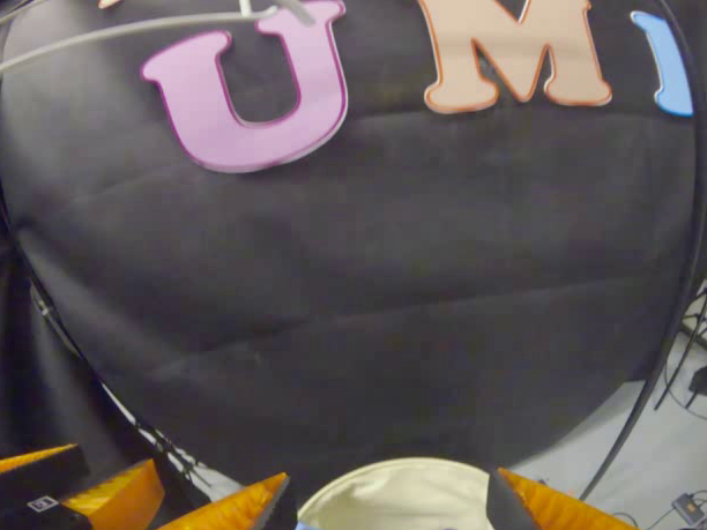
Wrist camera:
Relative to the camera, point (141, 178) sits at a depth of 19 inches.
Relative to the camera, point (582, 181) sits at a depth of 21 inches.
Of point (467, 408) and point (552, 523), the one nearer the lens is point (552, 523).
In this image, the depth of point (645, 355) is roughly 29 inches.
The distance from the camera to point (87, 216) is 18 inches.
